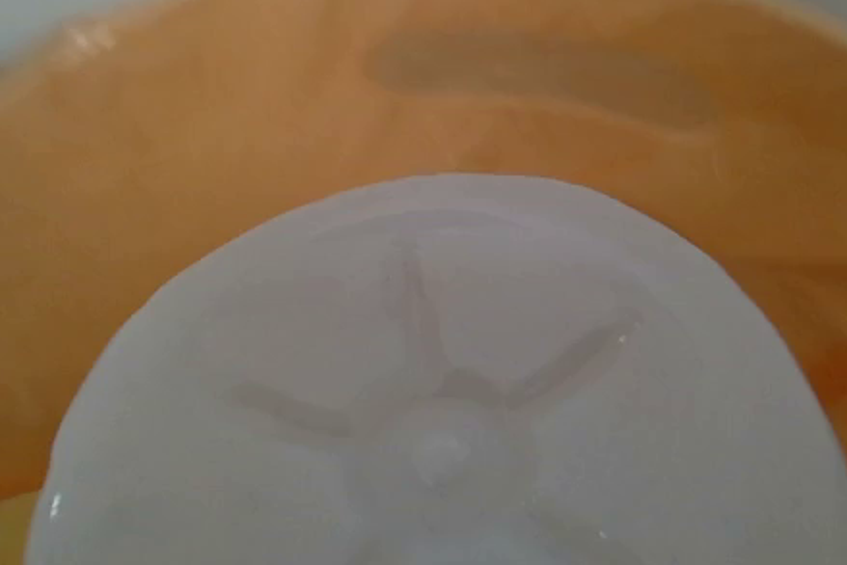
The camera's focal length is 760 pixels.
lateral correction for the orange bag at 564,68	right
the orange bag at 564,68 distance from lens (centimeters)	18.2
Wrist image vertical direction from the gripper's centerline for the orange bag at 564,68	up
